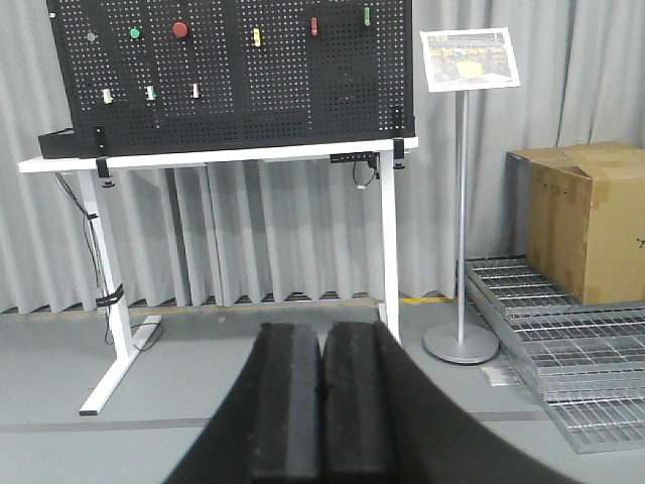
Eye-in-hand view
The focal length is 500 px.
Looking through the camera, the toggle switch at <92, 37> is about 137.5 centimeters away.
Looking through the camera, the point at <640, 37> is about 206.5 centimeters away.
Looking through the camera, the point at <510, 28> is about 207.1 centimeters away.
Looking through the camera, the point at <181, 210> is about 219.4 centimeters away.
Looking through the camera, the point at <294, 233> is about 225.6 centimeters away.
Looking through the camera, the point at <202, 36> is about 137.0 centimeters away.
